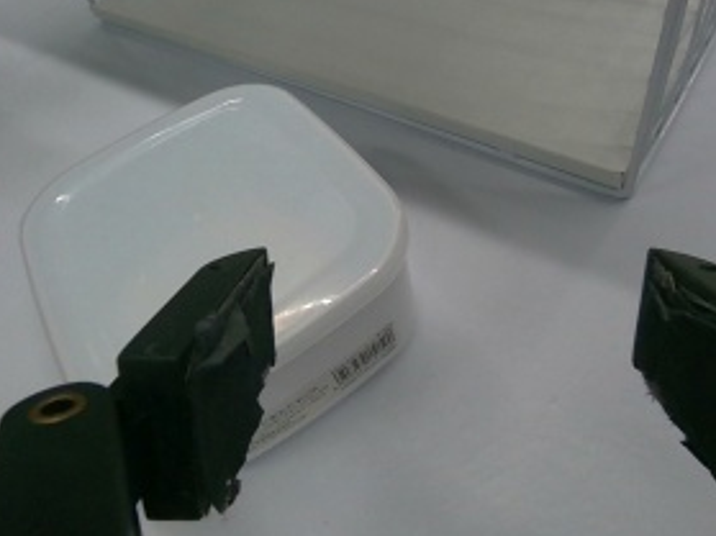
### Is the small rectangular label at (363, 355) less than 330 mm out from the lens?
Yes

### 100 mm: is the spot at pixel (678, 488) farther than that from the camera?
Yes

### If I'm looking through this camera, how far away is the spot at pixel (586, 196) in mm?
245 mm, roughly.

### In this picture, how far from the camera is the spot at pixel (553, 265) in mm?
Somewhere near 229 mm.

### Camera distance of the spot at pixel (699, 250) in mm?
Roughly 218 mm.

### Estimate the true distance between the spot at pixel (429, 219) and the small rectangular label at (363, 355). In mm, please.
That's roughly 86 mm.

